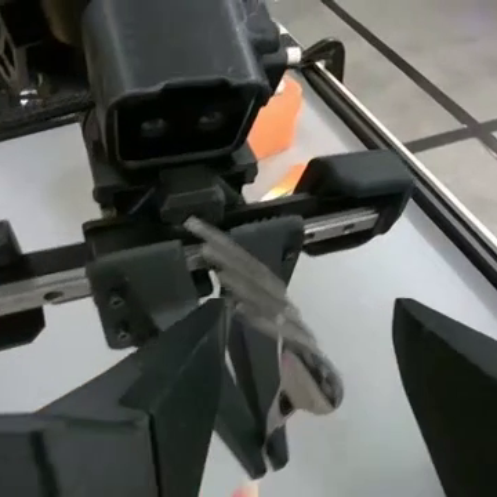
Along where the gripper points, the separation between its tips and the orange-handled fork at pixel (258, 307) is 40 millimeters.
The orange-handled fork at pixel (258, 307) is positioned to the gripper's left.
